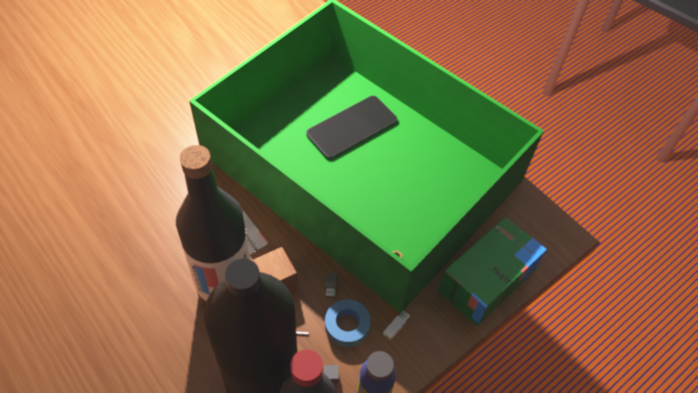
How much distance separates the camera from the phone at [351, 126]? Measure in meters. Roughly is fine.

approximately 1.09m

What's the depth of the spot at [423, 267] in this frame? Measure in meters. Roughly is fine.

approximately 0.86m

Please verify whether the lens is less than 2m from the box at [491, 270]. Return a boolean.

true

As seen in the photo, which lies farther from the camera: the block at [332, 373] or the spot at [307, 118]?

the spot at [307, 118]

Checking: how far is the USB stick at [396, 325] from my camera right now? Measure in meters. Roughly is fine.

approximately 0.90m

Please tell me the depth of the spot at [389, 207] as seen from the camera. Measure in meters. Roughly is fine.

approximately 1.02m

